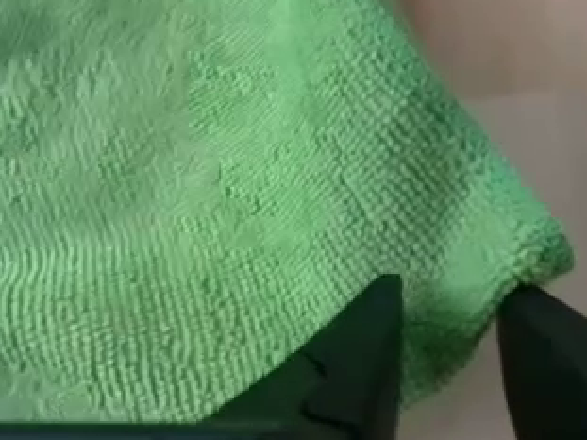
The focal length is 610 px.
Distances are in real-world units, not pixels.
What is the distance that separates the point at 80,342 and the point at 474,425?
88 mm

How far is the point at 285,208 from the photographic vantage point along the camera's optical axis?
133 millimetres

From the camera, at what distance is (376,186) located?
12.0 centimetres

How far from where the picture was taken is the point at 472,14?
0.160 meters

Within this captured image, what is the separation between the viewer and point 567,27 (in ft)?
0.514

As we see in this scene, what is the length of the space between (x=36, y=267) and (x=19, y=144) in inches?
1.12

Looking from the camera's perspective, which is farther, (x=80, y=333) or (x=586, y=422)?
(x=80, y=333)

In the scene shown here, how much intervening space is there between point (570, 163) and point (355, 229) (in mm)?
67

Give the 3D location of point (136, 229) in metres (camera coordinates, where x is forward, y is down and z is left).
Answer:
(0.141, 0.002, 0.033)

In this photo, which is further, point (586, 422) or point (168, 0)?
point (168, 0)

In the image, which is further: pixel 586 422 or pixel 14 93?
pixel 14 93

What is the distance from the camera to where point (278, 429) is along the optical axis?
0.038m

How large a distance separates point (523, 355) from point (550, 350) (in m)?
0.011

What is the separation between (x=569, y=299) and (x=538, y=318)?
68 mm

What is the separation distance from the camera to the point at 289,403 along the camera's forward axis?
6.4cm

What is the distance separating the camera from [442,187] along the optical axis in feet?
0.375

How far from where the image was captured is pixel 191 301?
134 millimetres

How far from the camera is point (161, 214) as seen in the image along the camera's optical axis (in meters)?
0.142

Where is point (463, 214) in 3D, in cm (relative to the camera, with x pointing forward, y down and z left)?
(11.2, -0.1, -3.2)

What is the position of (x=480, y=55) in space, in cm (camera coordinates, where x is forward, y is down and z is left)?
(15.8, -4.4, -5.0)

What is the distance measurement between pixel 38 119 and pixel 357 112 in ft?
0.240
